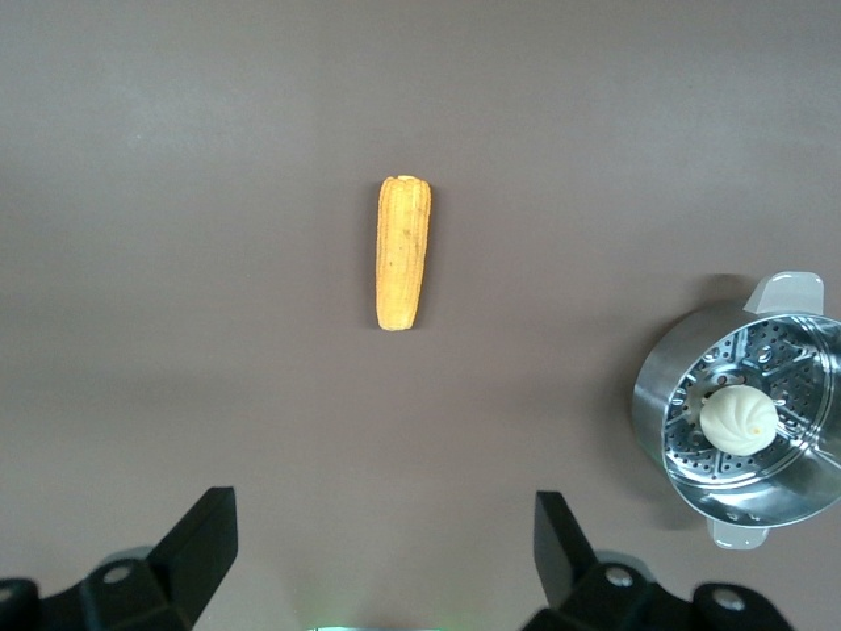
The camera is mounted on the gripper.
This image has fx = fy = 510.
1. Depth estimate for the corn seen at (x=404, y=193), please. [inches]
Approximately 19 in
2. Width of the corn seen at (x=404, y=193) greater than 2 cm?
Yes
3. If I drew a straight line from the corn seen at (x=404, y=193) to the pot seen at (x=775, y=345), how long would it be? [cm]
Approximately 46 cm
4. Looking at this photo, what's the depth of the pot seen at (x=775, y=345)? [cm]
Approximately 58 cm
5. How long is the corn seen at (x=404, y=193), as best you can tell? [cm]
Approximately 16 cm
